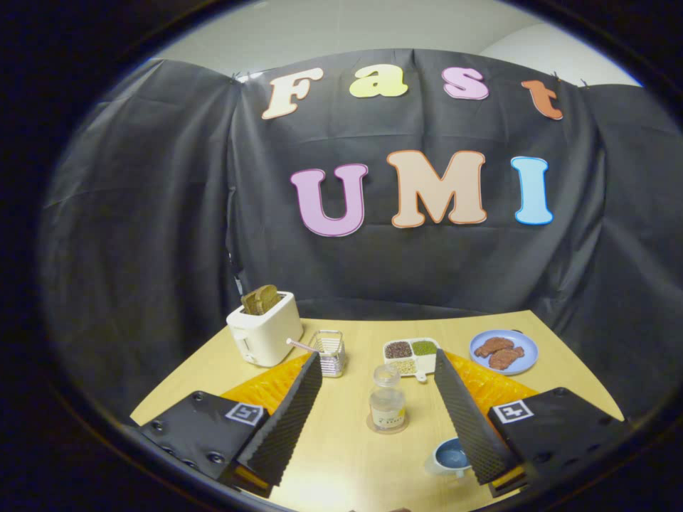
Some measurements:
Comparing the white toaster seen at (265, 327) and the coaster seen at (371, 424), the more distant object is the white toaster.
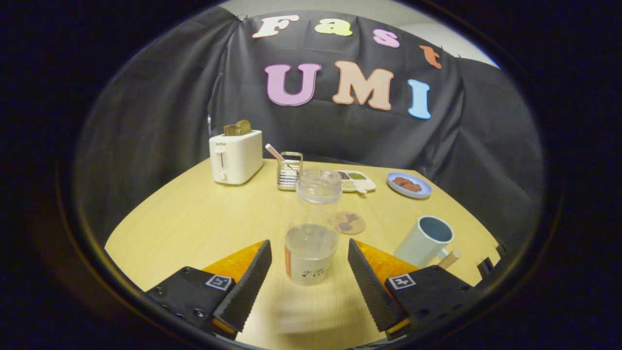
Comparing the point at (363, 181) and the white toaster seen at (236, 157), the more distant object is the point at (363, 181).
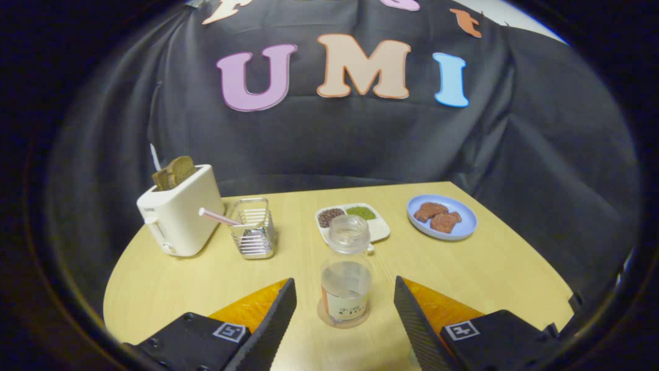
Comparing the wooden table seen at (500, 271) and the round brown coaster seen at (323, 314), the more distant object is the wooden table.
